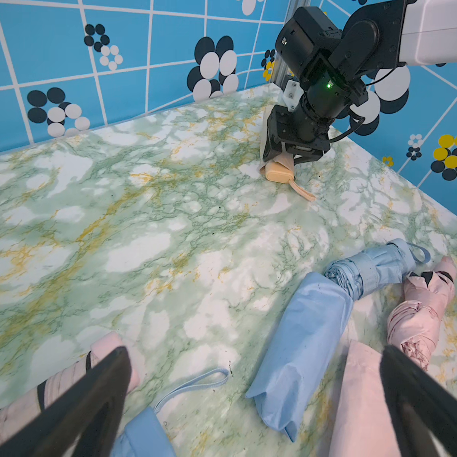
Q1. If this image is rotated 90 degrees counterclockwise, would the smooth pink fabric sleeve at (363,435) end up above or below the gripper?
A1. above

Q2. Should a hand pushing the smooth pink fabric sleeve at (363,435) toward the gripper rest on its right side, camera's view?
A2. yes

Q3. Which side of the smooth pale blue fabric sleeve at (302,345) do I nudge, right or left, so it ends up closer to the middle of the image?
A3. right

